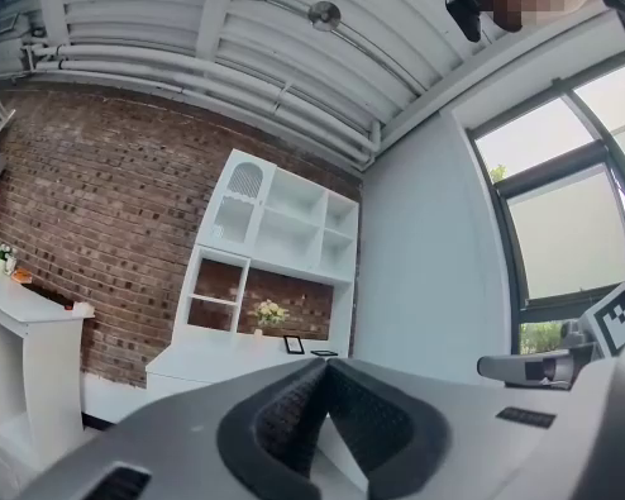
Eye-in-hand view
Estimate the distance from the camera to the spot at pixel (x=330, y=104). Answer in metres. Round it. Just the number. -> 1.6
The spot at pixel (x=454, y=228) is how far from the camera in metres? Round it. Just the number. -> 1.0
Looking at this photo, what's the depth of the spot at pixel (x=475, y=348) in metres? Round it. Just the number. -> 0.7
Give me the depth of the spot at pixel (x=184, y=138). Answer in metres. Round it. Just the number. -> 1.2
